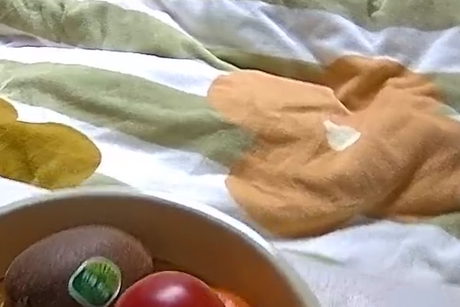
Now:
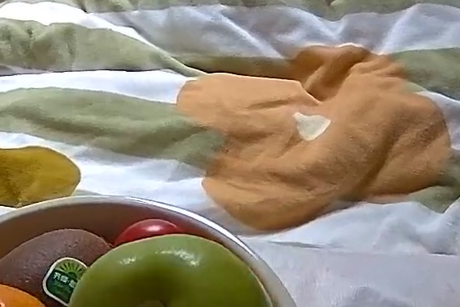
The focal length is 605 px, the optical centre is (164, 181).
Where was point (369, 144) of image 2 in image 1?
[397, 161]
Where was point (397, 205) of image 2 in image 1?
[419, 227]
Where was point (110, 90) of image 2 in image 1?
[139, 75]
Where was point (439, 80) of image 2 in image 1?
out of view
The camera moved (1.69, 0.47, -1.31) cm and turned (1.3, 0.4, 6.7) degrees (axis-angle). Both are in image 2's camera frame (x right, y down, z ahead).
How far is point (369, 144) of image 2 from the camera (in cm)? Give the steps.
Match in image 1: (397, 161)
Lens distortion: too large to triangulate
Depth ≈ 54.8 cm
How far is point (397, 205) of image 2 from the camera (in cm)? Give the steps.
Match in image 1: (419, 227)
Lens distortion: too large to triangulate
Depth ≈ 51.8 cm
